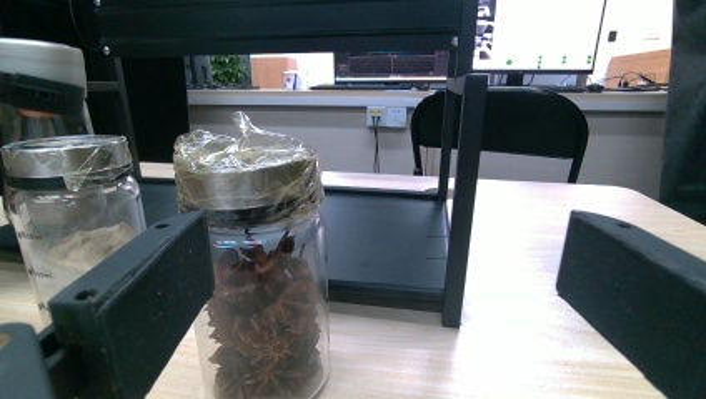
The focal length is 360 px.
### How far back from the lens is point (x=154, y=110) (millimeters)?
around 1492mm

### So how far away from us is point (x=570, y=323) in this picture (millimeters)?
around 244mm

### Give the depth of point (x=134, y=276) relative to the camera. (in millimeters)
around 60mm

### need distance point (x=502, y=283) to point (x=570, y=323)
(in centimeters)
around 5.9cm

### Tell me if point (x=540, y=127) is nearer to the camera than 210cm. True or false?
true

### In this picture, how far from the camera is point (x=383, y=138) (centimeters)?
around 176.1cm

